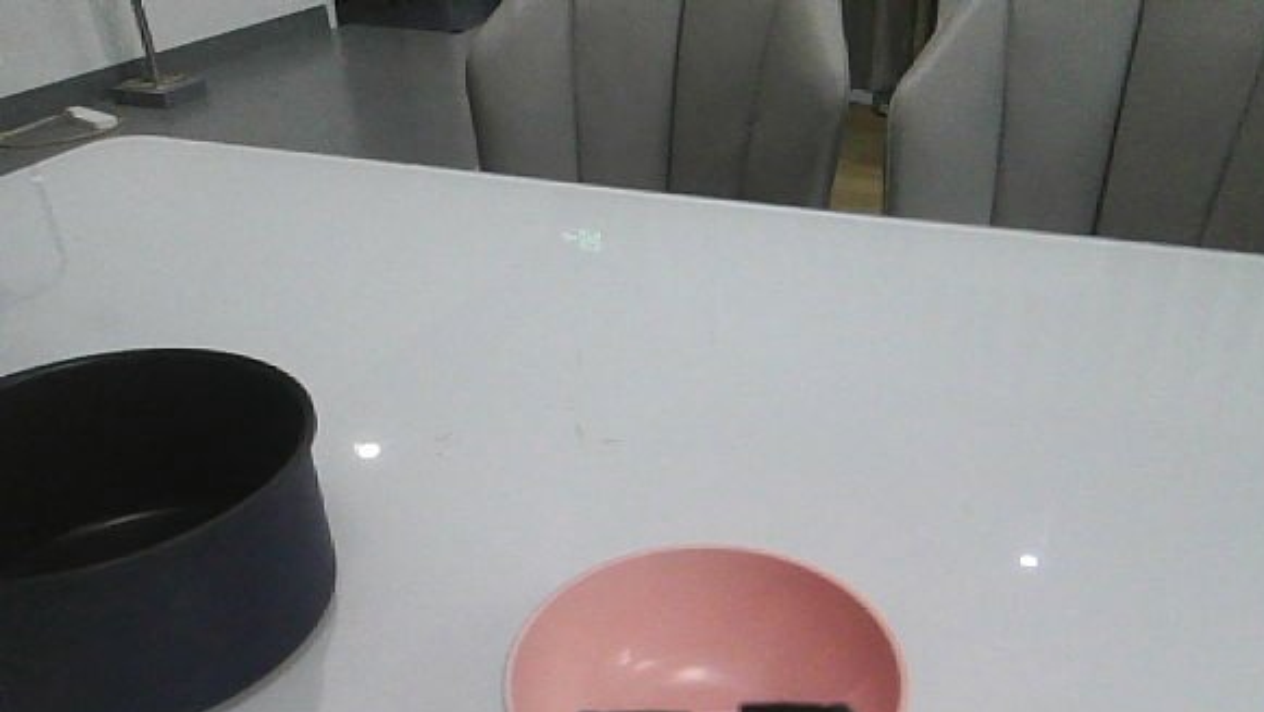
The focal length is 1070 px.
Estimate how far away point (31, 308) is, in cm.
73.7
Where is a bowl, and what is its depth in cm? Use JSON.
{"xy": [703, 632], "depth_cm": 40.5}
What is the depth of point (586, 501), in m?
0.538
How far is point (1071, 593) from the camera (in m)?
0.480
